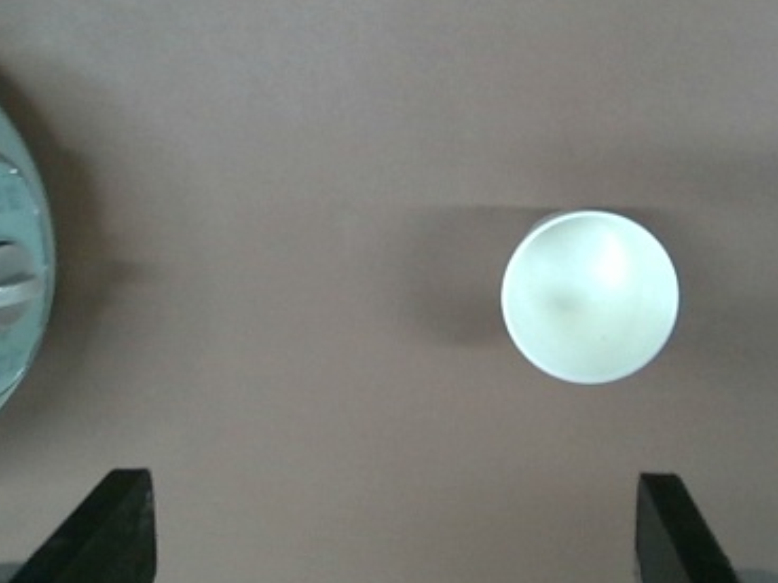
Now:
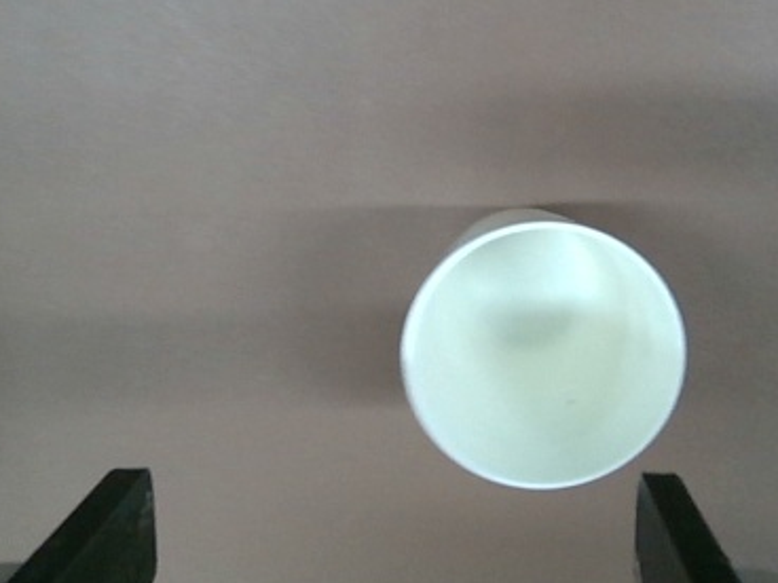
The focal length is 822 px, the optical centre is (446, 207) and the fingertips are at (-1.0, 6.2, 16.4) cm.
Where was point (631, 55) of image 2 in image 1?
[652, 108]
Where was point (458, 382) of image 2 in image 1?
[529, 323]
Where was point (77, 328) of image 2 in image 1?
[261, 283]
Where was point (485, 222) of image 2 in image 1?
[548, 217]
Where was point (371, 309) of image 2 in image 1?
[467, 276]
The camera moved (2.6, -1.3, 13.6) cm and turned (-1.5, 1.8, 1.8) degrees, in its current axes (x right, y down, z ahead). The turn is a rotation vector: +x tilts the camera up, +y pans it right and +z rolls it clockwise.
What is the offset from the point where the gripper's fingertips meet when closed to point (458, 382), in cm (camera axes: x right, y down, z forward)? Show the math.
Match in image 1: (529, 323)
Lens distortion: small
With the camera's turn undone = (529, 323) rotated by (1.5, -1.8, -1.8) degrees = (506, 299)
Shift in y = 299 - 382 = -83 px
Pixels from centre = 299 - 207 = 92 px
Depth = (focal length · move down - pixels from centre · move ahead) / shift = (822 · (-1.3) - 92 · 13.6) / (-83) = (-1068.6 - 1251.2) / (-83) = -2319.8 / (-83) = 27.9 cm
Right of the camera = (x - centre x) · depth / focal length = (458 - 446) · 27.9 / 822 = 0.4 cm
Down from the camera = (y - centre y) · depth / focal length = (382 - 207) · 27.9 / 822 = 5.9 cm
Offset = (right, down, depth) - fingertips = (0.4, 5.9, 27.9) - (-1.0, 6.2, 16.4) = (1.4, -0.3, 11.5) cm
If I closed now, would that point be between the fingertips? no
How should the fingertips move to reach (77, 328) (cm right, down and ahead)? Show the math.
Match in image 1: (261, 283)
Lens distortion: small
With the camera's turn undone = (261, 283) rotated by (1.5, -1.8, -1.8) degrees = (236, 268)
Shift in x = 236 - 77 = 159 px
Pixels from centre = 236 - 446 = -210 px
Depth = (focal length · move right - pixels from centre · move ahead) / shift = (822 · 2.6 - (-210) · 13.6) / 159 = (2137.2 - (-2856)) / 159 = 4993.2 / 159 = 31.4 cm
Right of the camera = (x - centre x) · depth / focal length = (77 - 446) · 31.4 / 822 = -14.1 cm
Down from the camera = (y - centre y) · depth / focal length = (328 - 207) · 31.4 / 822 = 4.6 cm
Offset = (right, down, depth) - fingertips = (-14.1, 4.6, 31.4) - (-1.0, 6.2, 16.4) = (-13.1, -1.6, 15.0) cm
If I closed now, would that point be between the fingertips? no
